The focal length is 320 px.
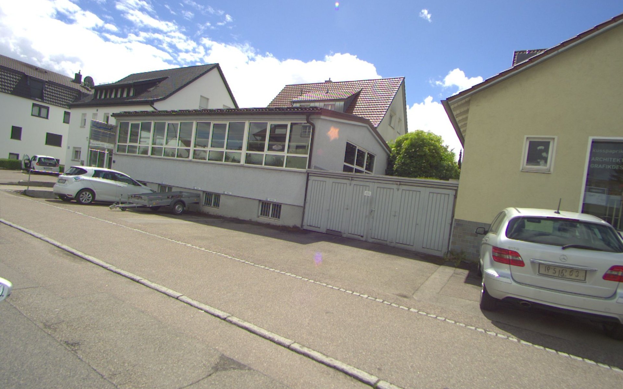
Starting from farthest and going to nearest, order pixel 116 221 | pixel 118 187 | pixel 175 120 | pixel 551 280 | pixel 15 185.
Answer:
pixel 15 185 → pixel 175 120 → pixel 118 187 → pixel 116 221 → pixel 551 280

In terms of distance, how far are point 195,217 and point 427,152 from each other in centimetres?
1204

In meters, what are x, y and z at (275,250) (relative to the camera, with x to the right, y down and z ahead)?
(-0.93, 1.13, 7.96)

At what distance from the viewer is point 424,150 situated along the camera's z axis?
676 inches

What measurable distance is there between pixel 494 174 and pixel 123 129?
1971 centimetres

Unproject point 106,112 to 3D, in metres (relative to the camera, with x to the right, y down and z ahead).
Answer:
(-19.15, -8.12, 29.69)

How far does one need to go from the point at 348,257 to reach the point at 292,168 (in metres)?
5.48

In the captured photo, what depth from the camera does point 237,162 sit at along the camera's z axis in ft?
46.8

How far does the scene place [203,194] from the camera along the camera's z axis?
15173mm

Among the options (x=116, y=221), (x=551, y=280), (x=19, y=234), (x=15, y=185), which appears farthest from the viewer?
(x=15, y=185)

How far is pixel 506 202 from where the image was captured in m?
8.51

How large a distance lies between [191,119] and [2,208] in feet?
26.2

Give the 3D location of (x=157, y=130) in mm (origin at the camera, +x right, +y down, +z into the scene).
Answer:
(-10218, -4629, 21041)

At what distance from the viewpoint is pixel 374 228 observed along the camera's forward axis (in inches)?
412

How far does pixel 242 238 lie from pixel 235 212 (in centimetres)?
516

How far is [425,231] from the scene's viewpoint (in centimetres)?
964

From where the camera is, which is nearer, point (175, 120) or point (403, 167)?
point (175, 120)

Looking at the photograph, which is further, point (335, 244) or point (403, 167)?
point (403, 167)

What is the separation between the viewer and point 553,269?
4187 millimetres

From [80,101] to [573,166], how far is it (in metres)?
41.7

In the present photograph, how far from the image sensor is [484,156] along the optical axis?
880 cm

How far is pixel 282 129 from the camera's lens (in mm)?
18845
